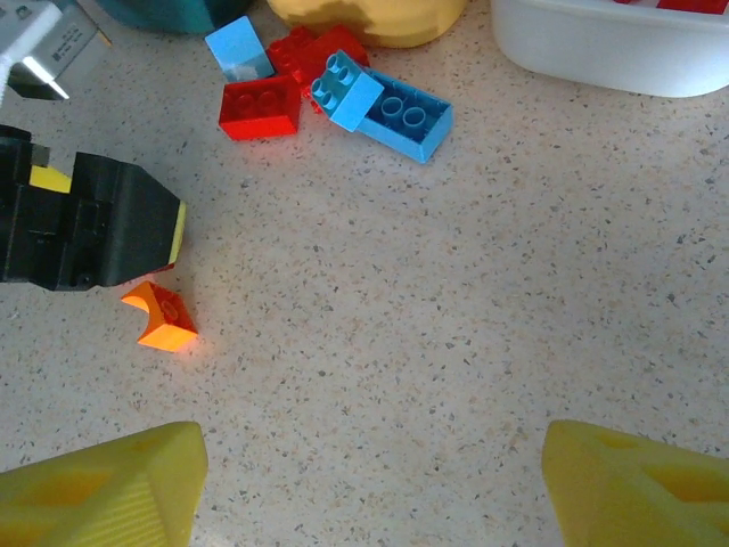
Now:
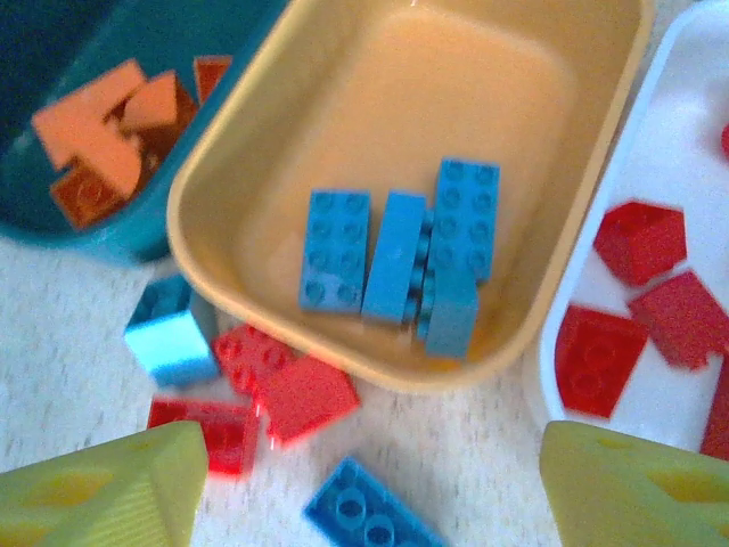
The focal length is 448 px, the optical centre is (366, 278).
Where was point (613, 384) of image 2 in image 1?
out of view
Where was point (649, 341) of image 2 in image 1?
out of view
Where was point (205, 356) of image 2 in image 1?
[261, 54]
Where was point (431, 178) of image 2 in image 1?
out of view
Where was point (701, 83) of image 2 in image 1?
out of view
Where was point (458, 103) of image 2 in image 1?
out of view
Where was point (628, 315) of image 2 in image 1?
out of view
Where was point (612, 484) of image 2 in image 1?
on the gripper
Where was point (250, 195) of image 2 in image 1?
out of view
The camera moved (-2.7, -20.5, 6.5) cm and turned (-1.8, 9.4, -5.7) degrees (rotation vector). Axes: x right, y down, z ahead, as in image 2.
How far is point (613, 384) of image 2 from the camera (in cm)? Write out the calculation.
Match in image 1: out of view, so can't triangulate
Depth ≈ 19.8 cm
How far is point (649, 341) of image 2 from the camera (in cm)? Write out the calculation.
Match in image 1: out of view, so can't triangulate
Depth ≈ 22.4 cm
